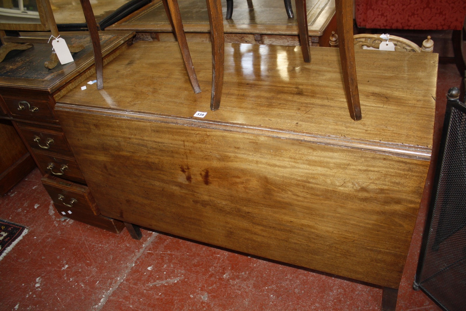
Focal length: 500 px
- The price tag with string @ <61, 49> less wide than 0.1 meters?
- yep
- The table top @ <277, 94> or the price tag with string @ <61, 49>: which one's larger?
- The bigger one is the table top.
